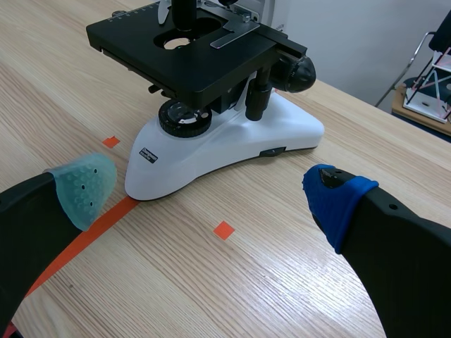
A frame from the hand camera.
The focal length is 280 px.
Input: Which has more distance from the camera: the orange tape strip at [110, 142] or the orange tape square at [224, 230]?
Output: the orange tape strip
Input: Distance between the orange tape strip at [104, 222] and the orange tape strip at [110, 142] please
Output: around 5.2 inches
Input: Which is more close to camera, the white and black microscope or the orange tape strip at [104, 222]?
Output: the white and black microscope
